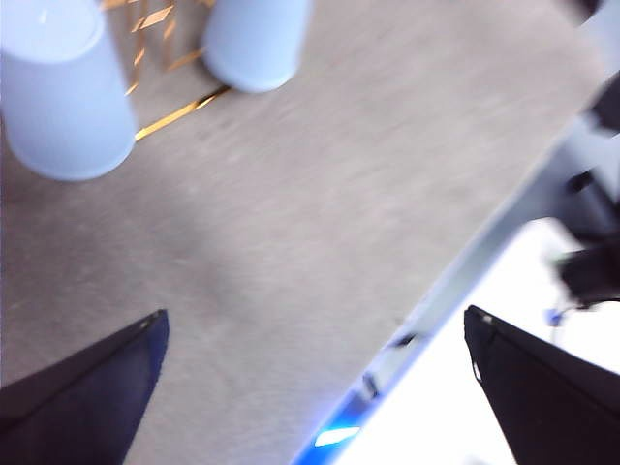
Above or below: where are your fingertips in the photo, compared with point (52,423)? above
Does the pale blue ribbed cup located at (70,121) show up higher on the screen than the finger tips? yes
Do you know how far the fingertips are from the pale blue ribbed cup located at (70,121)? approximately 217 mm
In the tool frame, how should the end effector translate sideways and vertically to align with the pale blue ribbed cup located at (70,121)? left 147 mm, up 42 mm
